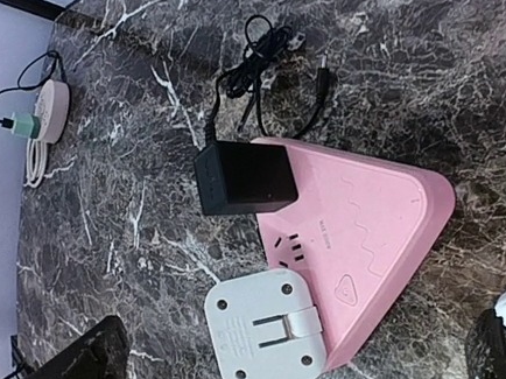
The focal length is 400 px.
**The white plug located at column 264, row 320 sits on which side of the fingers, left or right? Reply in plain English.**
Left.

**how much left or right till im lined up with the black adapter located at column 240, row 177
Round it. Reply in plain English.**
3cm left, more or less.

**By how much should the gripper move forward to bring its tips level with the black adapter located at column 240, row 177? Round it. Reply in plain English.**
That'd be 11cm.

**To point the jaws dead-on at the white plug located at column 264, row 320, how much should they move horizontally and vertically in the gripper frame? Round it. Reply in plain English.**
The gripper should go 2cm left and 8cm down.

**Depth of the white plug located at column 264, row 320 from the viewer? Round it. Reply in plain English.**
That's 19cm.

